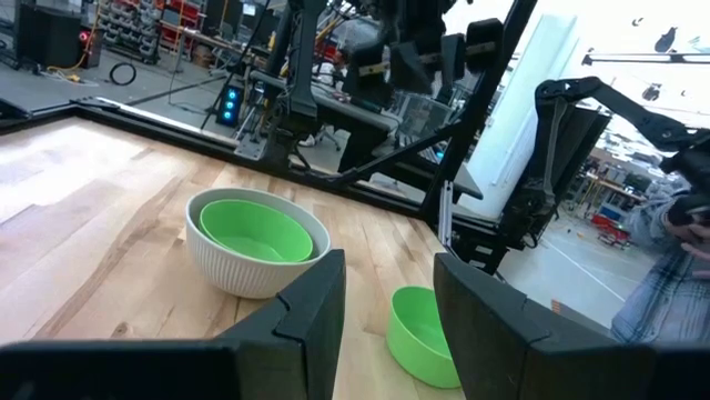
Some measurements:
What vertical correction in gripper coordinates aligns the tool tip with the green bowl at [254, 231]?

12.4 cm down

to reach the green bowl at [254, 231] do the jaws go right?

Nope

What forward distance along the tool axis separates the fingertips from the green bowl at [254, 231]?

29.9 cm

